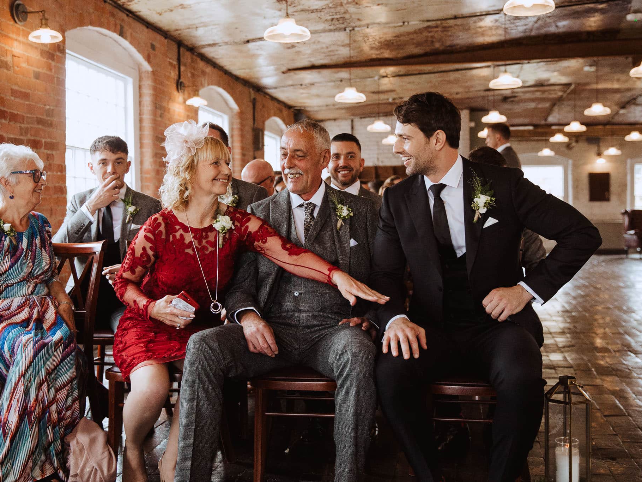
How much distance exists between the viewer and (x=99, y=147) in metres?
3.83

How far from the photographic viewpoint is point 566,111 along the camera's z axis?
52.2ft

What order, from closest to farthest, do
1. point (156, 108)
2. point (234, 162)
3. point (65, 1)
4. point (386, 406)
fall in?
1. point (386, 406)
2. point (65, 1)
3. point (156, 108)
4. point (234, 162)

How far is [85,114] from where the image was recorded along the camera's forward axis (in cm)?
697

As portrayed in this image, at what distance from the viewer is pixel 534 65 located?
1082cm

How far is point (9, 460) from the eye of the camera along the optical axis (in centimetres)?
245

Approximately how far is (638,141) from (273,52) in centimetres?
1446

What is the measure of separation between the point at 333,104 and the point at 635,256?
33.1 ft

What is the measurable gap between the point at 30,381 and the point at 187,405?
80 centimetres

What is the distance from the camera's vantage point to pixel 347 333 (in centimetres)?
245

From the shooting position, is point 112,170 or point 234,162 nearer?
point 112,170

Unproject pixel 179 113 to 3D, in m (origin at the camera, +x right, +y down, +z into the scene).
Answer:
(-2.13, -1.92, 8.83)

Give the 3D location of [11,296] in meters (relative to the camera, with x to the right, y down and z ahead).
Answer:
(-1.43, 0.26, 2.70)

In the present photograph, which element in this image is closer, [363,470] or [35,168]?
[363,470]

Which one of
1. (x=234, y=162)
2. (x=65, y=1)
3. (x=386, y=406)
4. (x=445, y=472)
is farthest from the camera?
(x=234, y=162)

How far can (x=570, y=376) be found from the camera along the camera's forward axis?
219 cm

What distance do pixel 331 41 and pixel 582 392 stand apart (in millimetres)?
7804

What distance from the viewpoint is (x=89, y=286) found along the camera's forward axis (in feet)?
9.69

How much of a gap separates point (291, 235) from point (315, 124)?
1.93 feet

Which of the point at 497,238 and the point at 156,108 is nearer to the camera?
the point at 497,238

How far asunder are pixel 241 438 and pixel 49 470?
97 cm

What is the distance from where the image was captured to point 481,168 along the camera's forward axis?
2.62m

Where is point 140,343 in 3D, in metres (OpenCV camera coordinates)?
(-0.77, 0.44, 2.52)
